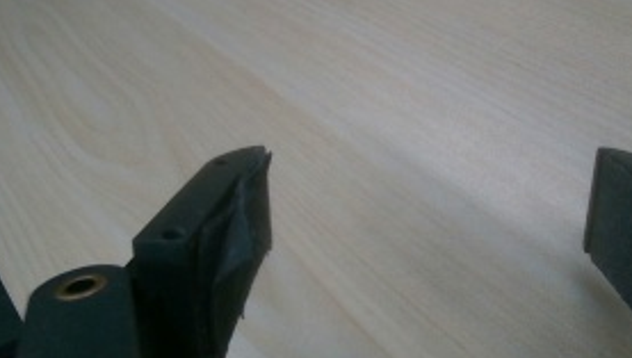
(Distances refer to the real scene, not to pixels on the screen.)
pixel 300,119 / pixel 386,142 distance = 3.2 cm
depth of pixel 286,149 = 16.3 cm
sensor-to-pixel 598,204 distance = 8.9 cm
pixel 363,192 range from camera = 14.6 cm
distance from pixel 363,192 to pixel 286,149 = 3.2 cm
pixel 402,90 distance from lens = 15.3 cm
